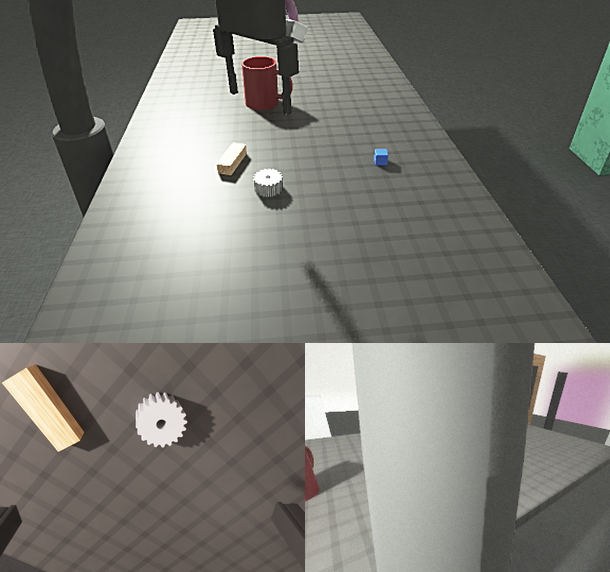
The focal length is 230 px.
[INFO] depth at the block near (44,407): 0.19 metres
[INFO] farther of the surface at (2,424) and the surface at (64,570): the surface at (64,570)
[INFO] estimated depth of the gear near (156,413): 0.19 metres
